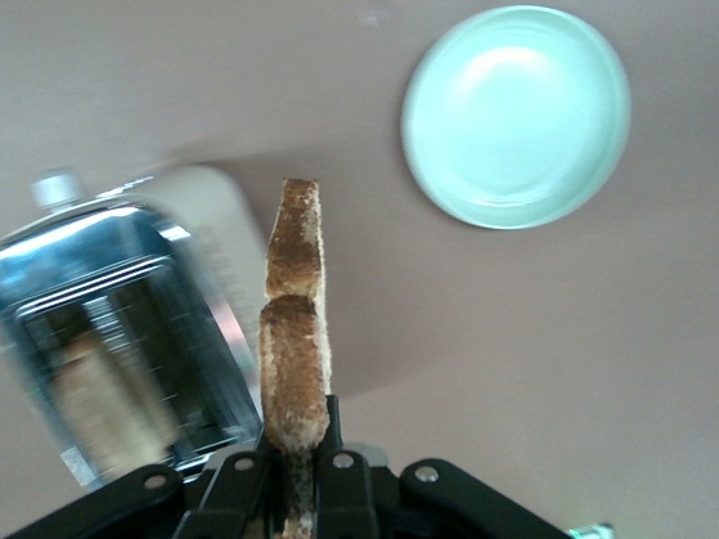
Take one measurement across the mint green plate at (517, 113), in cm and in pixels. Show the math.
Physical size ≈ 20.0 cm
Edge pixels: (516, 7), (516, 228)
Size in the image = 228 - 7 = 221 px
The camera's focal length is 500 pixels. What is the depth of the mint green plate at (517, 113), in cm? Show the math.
Distance = focal length * physical size / size in the image = 500 * 20.0 / 221 = 45.2 cm
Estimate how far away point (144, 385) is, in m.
0.347
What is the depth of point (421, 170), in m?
0.466
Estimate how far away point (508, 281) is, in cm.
51.9
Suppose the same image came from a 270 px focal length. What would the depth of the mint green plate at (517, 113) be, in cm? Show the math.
Distance = focal length * physical size / size in the image = 270 * 20.0 / 221 = 24.4 cm
